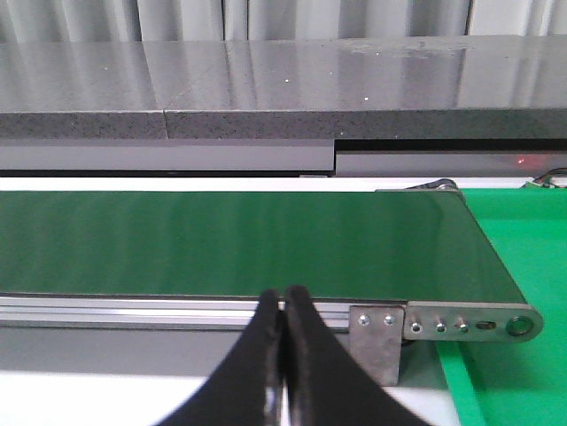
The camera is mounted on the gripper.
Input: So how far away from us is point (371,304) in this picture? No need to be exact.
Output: 11 inches
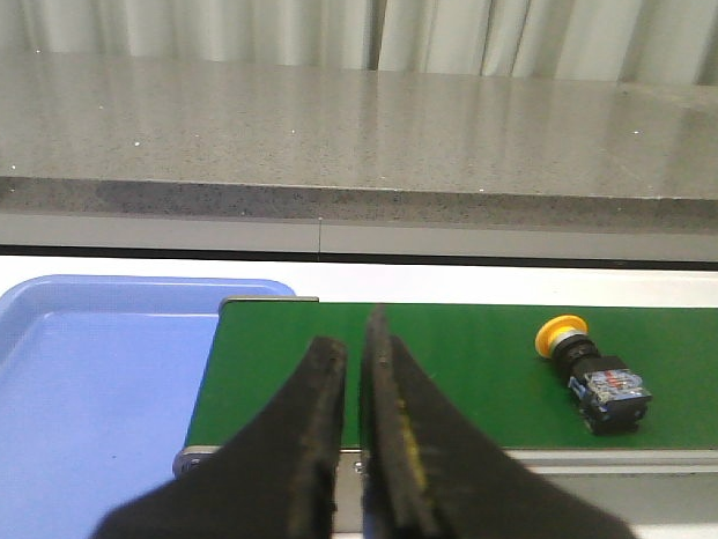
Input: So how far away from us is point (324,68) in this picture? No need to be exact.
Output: 45 inches
